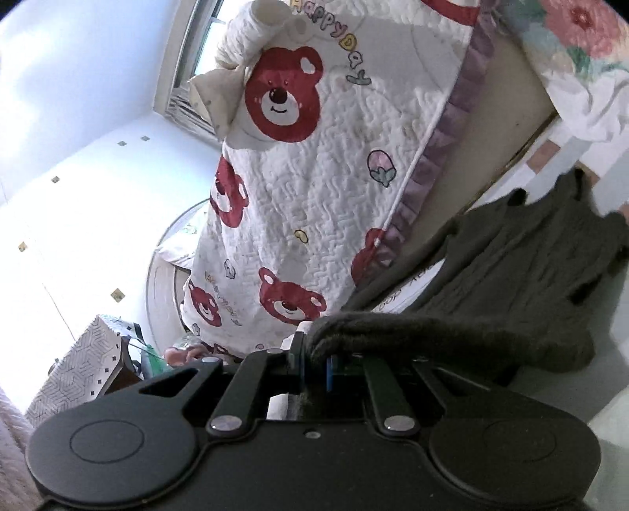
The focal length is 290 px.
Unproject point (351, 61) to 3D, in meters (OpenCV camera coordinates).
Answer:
(0.073, -0.406, 0.451)

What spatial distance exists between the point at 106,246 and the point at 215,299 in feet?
4.166

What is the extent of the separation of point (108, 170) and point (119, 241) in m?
0.992

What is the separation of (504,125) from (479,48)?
15.3 centimetres

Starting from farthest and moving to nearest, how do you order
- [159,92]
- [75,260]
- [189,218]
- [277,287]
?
[159,92], [189,218], [75,260], [277,287]

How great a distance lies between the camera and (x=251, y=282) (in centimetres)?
94.9

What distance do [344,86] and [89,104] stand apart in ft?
10.266

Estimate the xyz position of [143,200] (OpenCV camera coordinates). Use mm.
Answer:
(-1397, -621, 2110)

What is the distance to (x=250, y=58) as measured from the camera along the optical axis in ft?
1.725

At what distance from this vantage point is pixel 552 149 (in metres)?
0.320

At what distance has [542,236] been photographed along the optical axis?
10.00 inches

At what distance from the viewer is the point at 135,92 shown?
8.126ft

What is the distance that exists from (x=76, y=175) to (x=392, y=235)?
112.66 inches

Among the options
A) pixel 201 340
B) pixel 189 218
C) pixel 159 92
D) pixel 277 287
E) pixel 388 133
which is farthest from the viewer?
pixel 159 92

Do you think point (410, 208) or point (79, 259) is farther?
point (79, 259)

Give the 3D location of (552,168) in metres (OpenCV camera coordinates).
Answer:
(0.352, -0.156, 0.305)

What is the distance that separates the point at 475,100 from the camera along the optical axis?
383mm

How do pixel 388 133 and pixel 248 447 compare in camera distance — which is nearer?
pixel 248 447

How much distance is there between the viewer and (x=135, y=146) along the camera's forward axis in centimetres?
247.5

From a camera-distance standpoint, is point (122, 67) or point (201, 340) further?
point (122, 67)

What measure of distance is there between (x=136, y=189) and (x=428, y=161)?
244.7 cm

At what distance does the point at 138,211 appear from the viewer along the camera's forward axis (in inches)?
79.65

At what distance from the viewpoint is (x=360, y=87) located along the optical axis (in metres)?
0.477
